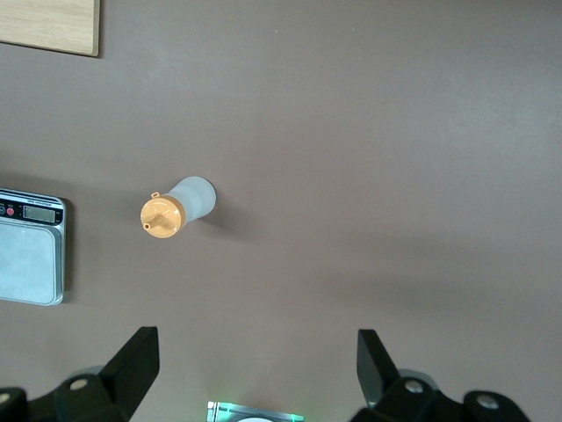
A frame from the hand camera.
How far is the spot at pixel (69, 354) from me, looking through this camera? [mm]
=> Approximately 666 mm
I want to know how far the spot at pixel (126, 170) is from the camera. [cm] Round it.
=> Approximately 58 cm
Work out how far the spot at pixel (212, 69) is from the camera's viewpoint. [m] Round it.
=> Approximately 0.54 m
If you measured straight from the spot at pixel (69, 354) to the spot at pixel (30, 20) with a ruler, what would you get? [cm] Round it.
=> Approximately 60 cm
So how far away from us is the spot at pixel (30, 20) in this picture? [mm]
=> Approximately 521 mm
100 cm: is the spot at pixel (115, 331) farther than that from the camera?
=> No
